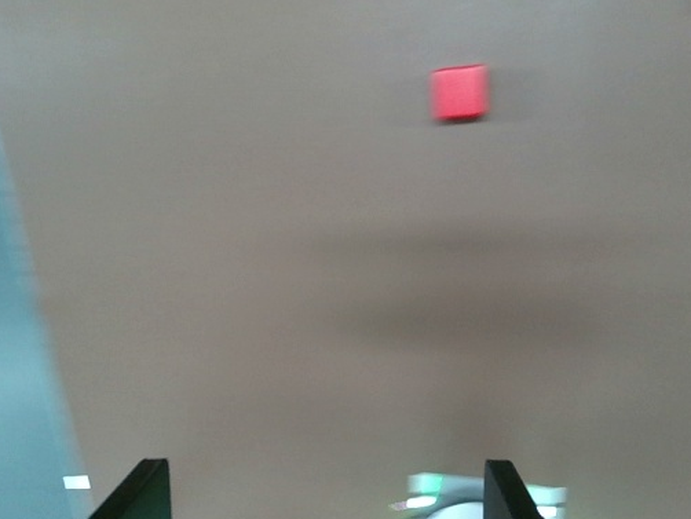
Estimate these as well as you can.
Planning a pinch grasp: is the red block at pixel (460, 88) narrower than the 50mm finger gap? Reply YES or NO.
NO
